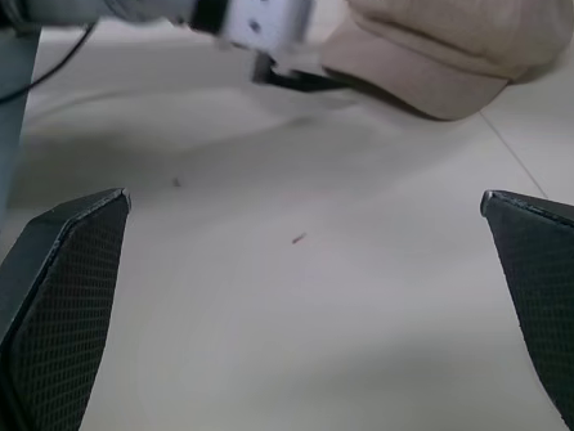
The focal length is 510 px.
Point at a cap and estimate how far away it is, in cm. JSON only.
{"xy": [460, 18], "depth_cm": 41.2}
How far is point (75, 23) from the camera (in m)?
0.363
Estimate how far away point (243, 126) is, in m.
0.412
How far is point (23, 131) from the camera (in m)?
0.408
